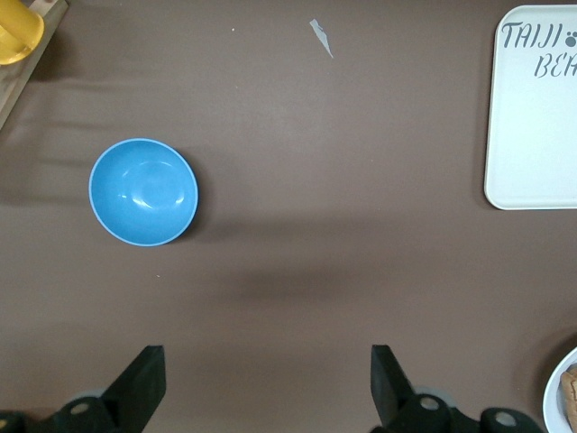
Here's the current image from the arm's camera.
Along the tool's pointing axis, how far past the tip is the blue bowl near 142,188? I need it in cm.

31.5 centimetres.

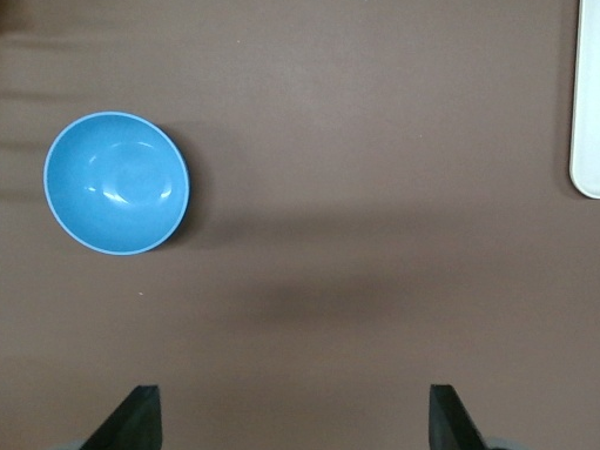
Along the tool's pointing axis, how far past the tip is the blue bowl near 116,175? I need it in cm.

30.6 centimetres.

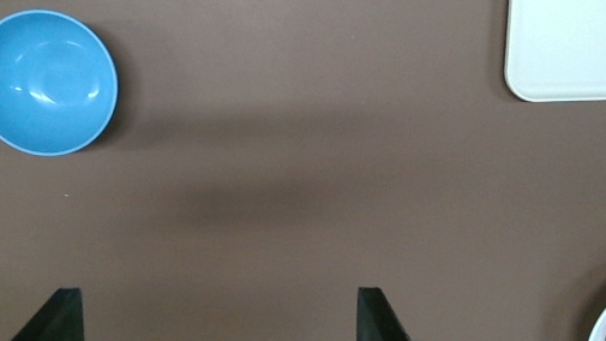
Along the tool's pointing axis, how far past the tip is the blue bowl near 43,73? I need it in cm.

30.7 centimetres.

